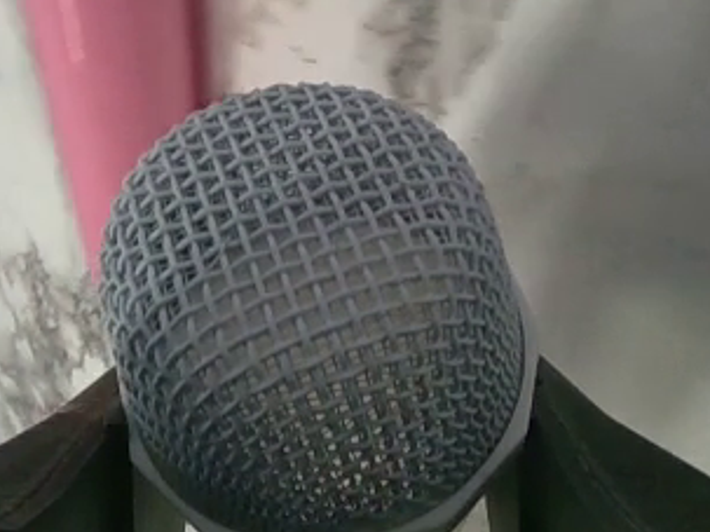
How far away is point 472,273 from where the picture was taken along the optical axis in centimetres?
10.3

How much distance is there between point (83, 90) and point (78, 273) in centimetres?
17.4

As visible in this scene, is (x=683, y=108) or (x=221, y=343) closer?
(x=221, y=343)

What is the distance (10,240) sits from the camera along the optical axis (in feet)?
1.33

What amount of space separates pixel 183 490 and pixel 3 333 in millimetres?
434

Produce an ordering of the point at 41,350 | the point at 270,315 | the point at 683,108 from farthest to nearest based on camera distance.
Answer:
the point at 41,350 > the point at 683,108 > the point at 270,315

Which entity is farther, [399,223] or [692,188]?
[692,188]

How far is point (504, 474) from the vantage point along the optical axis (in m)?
0.11

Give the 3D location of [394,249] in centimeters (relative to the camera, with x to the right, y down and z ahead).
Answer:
(0.4, -0.2, 9.7)

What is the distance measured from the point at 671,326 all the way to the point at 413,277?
0.231 feet

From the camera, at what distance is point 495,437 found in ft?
0.34

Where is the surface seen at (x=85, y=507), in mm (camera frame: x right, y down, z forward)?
(-26, 23, 89)

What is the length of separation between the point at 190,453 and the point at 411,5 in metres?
0.09

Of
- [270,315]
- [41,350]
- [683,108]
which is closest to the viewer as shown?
[270,315]

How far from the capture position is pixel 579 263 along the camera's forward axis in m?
0.16

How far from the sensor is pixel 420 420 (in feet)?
0.32

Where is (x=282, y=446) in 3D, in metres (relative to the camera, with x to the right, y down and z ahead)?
(-0.008, 0.019, 0.097)

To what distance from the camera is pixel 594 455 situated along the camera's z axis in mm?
92

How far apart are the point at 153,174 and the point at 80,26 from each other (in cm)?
9.5

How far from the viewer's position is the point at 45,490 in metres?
0.09

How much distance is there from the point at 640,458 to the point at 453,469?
20 mm

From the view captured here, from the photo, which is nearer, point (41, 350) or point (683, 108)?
point (683, 108)

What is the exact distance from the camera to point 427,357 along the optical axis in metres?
0.10
